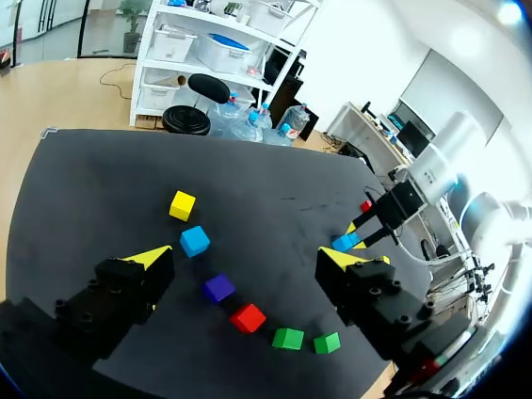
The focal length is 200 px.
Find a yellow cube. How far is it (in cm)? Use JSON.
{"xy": [182, 205], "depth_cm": 27.6}
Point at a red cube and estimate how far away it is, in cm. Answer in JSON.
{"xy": [249, 318], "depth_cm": 20.2}
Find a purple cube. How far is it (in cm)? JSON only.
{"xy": [217, 288], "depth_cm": 21.7}
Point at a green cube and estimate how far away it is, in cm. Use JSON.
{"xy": [288, 338], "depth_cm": 19.6}
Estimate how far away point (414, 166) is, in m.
0.28
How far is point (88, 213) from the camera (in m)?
0.22
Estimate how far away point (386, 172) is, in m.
2.52
